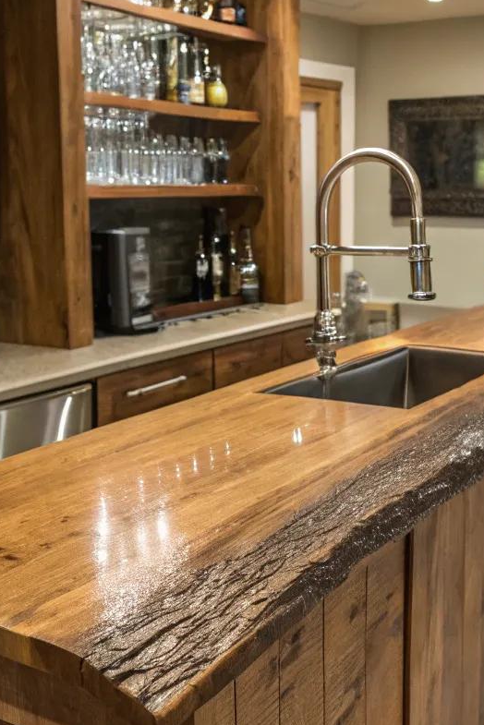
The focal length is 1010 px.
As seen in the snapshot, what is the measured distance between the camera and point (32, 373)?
115 inches

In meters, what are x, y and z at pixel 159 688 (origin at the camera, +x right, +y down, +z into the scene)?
(-0.08, 0.31, 0.96)

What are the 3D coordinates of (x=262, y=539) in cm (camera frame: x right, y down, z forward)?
(3, 23, 129)

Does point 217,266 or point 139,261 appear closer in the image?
point 139,261

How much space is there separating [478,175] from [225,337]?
9.17 ft

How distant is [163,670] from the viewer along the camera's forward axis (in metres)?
0.99

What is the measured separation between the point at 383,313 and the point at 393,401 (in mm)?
3371

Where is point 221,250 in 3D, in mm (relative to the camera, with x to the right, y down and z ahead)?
(-93, -509, 4575)

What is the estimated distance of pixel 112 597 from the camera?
114 cm

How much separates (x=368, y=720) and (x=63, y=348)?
2046 mm

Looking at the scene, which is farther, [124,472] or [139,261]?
[139,261]

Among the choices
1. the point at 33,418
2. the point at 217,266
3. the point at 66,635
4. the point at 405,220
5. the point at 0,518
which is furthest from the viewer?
the point at 405,220

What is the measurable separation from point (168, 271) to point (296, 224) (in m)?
0.62

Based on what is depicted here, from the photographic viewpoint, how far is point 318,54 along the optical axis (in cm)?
578

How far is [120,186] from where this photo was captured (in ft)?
11.7

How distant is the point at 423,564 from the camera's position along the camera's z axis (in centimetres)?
173

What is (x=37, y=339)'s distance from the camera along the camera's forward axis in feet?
11.3

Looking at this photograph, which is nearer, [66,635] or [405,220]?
[66,635]

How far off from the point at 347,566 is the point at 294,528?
9 centimetres

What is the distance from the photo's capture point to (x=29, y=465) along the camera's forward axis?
1.69 m

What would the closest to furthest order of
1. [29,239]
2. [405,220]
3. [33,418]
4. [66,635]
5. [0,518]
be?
[66,635] < [0,518] < [33,418] < [29,239] < [405,220]

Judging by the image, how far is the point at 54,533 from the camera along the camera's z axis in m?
1.36

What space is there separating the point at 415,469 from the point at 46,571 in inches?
24.1
